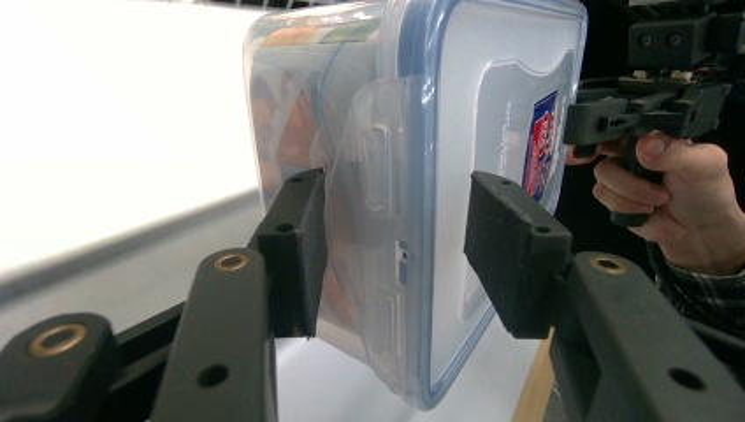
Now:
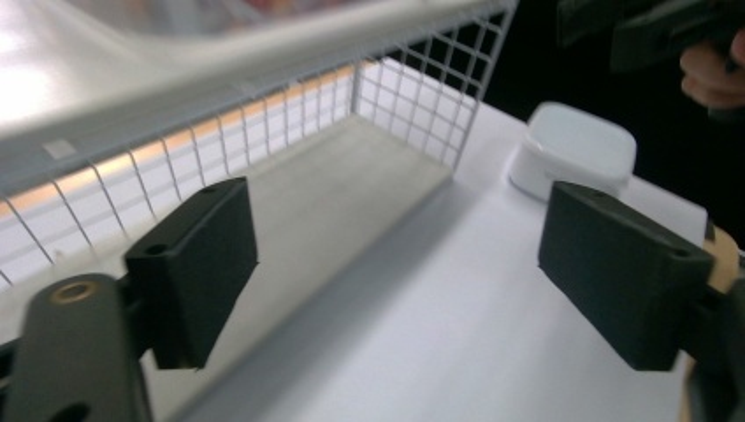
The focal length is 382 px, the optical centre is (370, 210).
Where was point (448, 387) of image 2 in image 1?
out of view
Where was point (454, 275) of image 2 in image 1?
hidden
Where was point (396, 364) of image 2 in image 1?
[292, 405]
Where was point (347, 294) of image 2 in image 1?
hidden
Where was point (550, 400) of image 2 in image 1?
out of view
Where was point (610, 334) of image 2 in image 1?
on the gripper
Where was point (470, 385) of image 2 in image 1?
out of view
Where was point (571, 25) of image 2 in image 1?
moved
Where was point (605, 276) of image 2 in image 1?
on the gripper
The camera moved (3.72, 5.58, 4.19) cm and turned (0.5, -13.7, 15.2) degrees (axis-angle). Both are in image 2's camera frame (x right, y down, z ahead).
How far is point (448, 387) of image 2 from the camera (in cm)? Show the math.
Match in image 1: out of view, so can't triangulate
Estimated depth ≈ 26.6 cm
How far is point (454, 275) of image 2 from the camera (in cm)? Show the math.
Match in image 1: hidden, so can't triangulate
Estimated depth ≈ 33.7 cm
